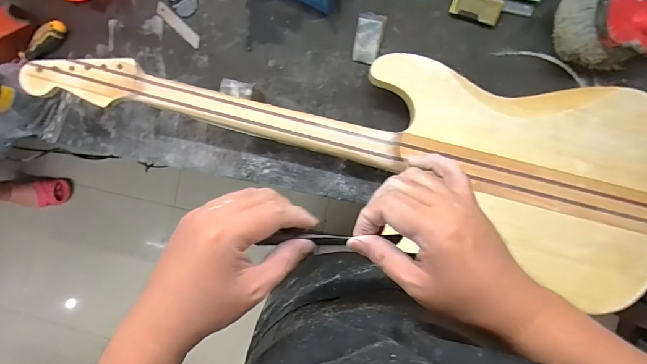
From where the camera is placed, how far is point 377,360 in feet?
0.765

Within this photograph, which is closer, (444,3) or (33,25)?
(444,3)

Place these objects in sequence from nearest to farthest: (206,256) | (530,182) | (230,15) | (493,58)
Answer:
(206,256) < (530,182) < (493,58) < (230,15)

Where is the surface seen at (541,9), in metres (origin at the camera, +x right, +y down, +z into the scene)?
(0.329, -0.260, 0.579)

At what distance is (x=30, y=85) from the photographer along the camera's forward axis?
22.14 inches

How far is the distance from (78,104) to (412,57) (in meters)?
0.596

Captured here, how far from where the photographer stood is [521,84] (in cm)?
58.2

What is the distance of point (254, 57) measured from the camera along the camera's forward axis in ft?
2.110

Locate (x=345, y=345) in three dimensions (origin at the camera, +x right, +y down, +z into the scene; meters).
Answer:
(0.017, 0.124, 0.278)

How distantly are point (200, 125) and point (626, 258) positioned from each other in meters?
0.676

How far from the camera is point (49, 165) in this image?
153.8 cm

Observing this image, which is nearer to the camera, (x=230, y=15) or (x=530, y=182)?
(x=530, y=182)

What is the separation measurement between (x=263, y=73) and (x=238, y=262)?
443 mm

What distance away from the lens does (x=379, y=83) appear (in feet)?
1.811

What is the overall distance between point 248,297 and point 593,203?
49.4cm

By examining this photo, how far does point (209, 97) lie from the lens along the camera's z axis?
0.578 meters

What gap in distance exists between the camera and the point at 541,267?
520 mm

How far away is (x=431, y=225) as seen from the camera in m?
0.269

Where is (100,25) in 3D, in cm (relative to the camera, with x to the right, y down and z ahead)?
(-40.4, -28.2, 68.3)

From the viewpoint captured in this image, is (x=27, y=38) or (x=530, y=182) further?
(x=27, y=38)

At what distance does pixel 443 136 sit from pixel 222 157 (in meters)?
0.367

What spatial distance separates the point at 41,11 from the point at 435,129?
0.740 m

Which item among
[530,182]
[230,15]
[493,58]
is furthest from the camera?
[230,15]
